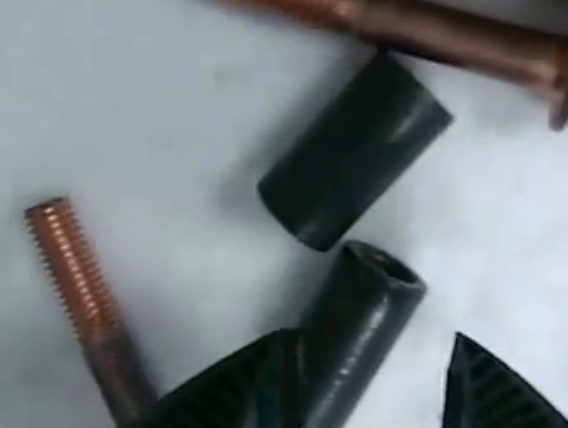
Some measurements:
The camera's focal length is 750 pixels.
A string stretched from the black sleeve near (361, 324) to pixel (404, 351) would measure 0.8 inches.
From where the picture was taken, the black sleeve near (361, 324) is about 5.3 inches away.
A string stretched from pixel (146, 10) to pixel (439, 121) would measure 2.3 inches.
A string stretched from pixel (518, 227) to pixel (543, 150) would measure 0.6 inches.
